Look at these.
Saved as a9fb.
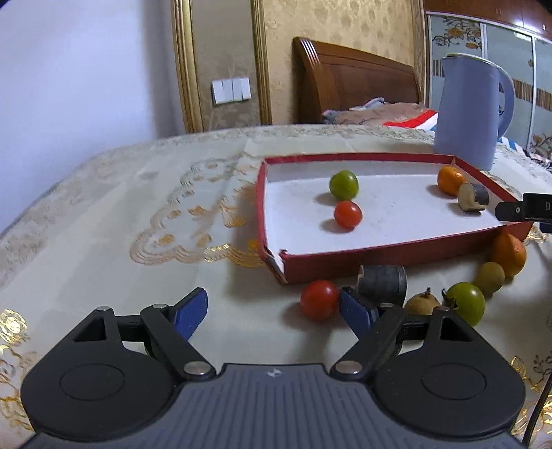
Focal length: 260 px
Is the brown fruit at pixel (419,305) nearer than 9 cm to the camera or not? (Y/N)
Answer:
N.
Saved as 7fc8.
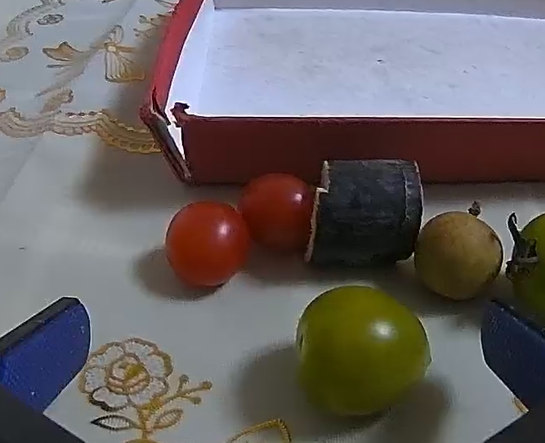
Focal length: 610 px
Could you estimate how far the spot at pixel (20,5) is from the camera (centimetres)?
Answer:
38.6 cm.
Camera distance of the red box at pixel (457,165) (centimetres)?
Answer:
22.4 cm.
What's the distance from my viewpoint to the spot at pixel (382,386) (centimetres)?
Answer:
14.3 cm.
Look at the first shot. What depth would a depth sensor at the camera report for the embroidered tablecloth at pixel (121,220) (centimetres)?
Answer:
28.6 cm.
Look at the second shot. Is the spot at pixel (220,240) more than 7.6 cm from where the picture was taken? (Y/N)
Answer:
Y.
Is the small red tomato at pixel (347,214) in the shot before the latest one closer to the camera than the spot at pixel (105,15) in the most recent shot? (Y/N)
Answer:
Y.
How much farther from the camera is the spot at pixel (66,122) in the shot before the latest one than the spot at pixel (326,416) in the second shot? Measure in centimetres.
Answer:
42.5 cm.
